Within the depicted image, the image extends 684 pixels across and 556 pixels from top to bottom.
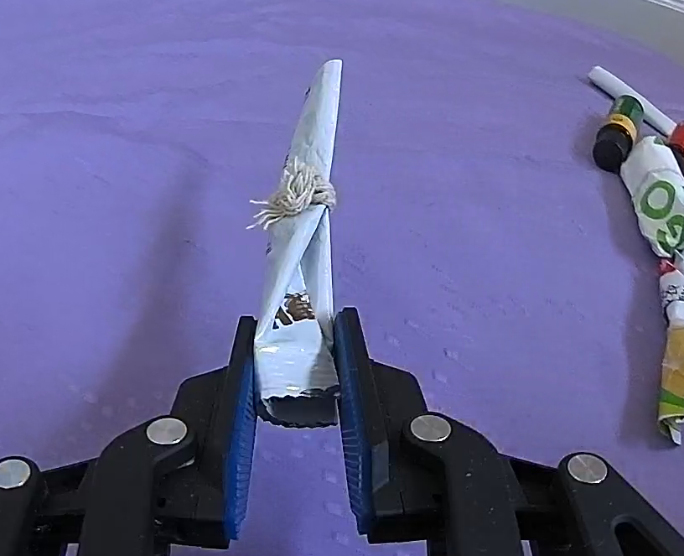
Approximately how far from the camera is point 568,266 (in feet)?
0.653

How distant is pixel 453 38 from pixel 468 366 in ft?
0.962

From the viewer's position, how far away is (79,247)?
178 millimetres

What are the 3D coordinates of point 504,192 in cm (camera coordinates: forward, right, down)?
(23.0, 7.6, -3.8)

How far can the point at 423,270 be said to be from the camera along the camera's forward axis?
0.625 ft

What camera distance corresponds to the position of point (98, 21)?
0.331m

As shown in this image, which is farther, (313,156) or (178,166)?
(178,166)

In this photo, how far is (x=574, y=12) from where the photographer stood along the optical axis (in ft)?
2.134

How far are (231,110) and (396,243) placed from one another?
0.121 metres

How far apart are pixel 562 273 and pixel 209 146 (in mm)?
168

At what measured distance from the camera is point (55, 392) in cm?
13.7

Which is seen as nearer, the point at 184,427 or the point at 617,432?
the point at 184,427

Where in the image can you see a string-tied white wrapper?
(308, 219)

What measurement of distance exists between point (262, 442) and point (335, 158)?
14.0 cm

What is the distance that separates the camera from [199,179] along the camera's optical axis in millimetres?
213

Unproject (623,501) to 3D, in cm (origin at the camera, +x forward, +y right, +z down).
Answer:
(6.4, 4.2, 3.5)

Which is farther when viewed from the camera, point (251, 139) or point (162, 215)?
point (251, 139)

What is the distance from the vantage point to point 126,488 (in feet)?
0.213
